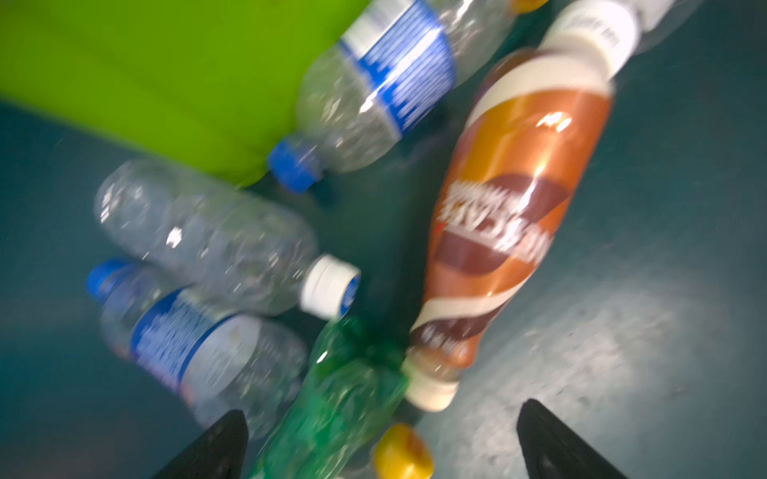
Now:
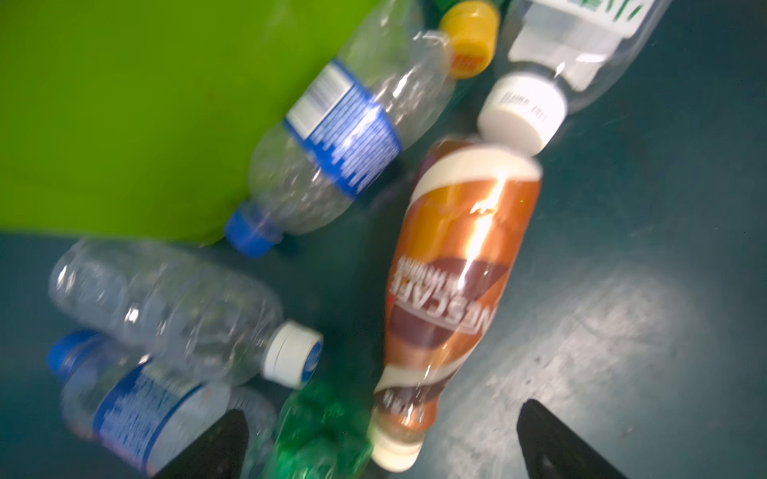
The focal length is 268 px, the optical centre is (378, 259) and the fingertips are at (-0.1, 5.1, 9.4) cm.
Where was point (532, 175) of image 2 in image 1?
[605, 91]
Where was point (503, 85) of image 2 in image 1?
[570, 11]
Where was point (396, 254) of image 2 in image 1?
[445, 185]
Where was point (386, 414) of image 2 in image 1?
[425, 349]
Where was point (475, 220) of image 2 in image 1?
[542, 134]
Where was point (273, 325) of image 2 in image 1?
[311, 258]
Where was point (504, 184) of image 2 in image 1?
[576, 95]
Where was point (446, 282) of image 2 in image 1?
[505, 201]
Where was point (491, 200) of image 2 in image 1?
[560, 112]
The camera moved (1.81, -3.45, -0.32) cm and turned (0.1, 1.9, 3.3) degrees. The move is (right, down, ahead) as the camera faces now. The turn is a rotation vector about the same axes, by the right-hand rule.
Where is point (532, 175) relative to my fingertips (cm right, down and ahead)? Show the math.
Same point in image 1: (605, 91)
Lens distortion: small
Without the rotation = (605, 91) rotated by (-0.1, -1.9, -3.3) degrees = (580, 84)
Disparity in y = 84 − 175 = -91 px
Pixels from centre = 84 − 259 = -175 px
Depth = (focal length × move down − pixels from centre × move ahead) / disparity = (268 × (-3.45) − (-175) × (-0.32)) / (-91) = (-924.6 − 56) / (-91) = -980.6 / (-91) = 10.8 cm
Right of the camera ≈ 6.2 cm
Down from the camera ≈ -3.2 cm
From the fingertips = (right, down, depth) − fingertips = (6.2, -3.2, 10.8) − (-0.1, 5.1, 9.4) = (6.3, -8.3, 1.4) cm
Would closing now pinch that exact spot? no
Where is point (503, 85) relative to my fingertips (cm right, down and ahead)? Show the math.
Same point in image 1: (570, 11)
Lens distortion: small
Without the rotation = (570, 11) rotated by (-0.1, -1.9, -3.3) degrees = (542, 7)
Disparity in y = 7 − 85 = -78 px
Pixels from centre = 7 − 259 = -252 px
Depth = (focal length × move down − pixels from centre × move ahead) / disparity = (268 × (-3.45) − (-252) × (-0.32)) / (-78) = (-924.6 − 80.64) / (-78) = -1005.24 / (-78) = 12.9 cm
Right of the camera ≈ 6.1 cm
Down from the camera ≈ -7.9 cm
From the fingertips = (right, down, depth) − fingertips = (6.1, -7.9, 12.9) − (-0.1, 5.1, 9.4) = (6.2, -13.0, 3.5) cm
Would closing now pinch that exact spot? no
